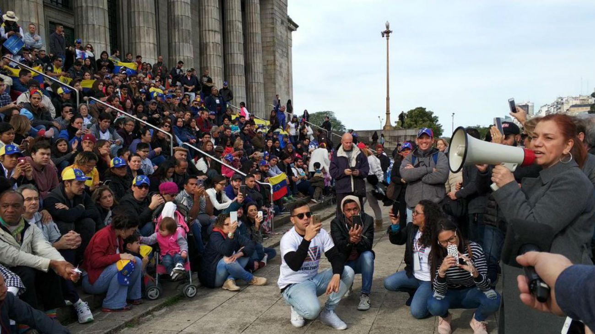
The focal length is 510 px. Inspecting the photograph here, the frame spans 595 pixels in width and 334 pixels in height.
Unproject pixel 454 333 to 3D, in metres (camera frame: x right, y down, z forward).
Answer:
(1.61, 1.71, 5.20)

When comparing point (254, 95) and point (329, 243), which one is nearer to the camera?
point (329, 243)

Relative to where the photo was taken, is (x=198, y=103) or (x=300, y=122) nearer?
(x=198, y=103)

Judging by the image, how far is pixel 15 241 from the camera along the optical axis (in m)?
4.98

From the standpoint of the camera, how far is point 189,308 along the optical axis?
6.34 meters

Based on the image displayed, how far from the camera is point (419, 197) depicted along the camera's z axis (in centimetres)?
739

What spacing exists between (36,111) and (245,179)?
4270mm

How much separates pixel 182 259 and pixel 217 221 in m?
0.72

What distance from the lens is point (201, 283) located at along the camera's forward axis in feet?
24.0

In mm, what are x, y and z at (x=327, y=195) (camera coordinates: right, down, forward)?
(972, 942, 16734)

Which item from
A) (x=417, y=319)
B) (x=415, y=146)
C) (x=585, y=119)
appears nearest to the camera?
(x=585, y=119)

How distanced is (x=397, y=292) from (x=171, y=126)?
7287mm

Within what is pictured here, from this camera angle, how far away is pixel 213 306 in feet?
21.0

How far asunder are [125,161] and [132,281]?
2.84 meters

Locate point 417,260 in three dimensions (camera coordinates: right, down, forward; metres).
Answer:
(1.31, 1.02, 5.57)

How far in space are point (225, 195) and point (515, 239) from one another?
300 inches

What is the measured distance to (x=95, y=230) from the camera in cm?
639

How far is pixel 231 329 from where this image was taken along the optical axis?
18.0ft

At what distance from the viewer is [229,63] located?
27.2 m

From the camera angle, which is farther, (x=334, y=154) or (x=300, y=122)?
(x=300, y=122)

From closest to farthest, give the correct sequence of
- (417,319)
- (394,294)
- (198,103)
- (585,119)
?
(585,119) → (417,319) → (394,294) → (198,103)

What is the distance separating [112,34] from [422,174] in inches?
756

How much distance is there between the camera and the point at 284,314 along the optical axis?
5.96 metres
